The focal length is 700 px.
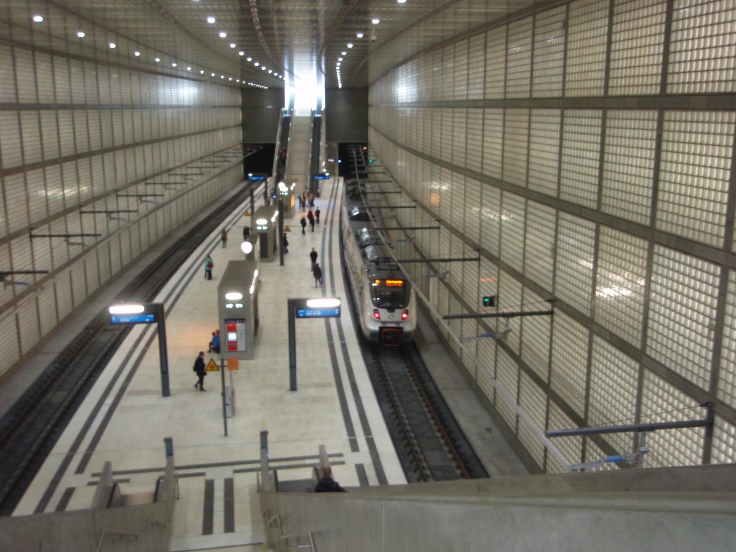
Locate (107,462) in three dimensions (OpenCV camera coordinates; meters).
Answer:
(-3.83, 2.74, 10.31)

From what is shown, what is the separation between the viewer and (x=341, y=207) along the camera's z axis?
129 feet

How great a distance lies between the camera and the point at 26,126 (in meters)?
17.0

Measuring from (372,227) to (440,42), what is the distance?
19.8 ft

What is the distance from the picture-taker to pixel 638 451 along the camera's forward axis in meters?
7.88

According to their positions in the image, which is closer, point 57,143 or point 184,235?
point 57,143

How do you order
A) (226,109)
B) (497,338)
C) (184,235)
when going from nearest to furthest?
1. (497,338)
2. (184,235)
3. (226,109)

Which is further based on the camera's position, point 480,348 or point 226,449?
point 480,348

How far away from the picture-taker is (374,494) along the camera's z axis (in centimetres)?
458

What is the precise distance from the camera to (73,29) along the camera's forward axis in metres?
18.9

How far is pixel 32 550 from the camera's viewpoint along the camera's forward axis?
7.26 meters

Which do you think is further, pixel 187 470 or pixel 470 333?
pixel 470 333

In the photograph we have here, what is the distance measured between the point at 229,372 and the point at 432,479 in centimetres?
480

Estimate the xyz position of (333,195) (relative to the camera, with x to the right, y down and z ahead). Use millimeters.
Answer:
(-2301, -5451, 47500)

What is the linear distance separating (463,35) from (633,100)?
31.8ft

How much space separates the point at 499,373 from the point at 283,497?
7129mm

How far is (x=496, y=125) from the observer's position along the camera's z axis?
46.4 ft

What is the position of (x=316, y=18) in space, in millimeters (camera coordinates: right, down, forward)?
(-1273, -6321, 17266)

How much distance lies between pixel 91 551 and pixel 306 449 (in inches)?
217

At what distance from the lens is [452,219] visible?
1802cm

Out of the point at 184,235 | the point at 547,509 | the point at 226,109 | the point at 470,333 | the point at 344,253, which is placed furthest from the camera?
the point at 226,109

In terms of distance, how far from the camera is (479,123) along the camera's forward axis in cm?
1543

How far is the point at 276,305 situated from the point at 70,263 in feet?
19.8
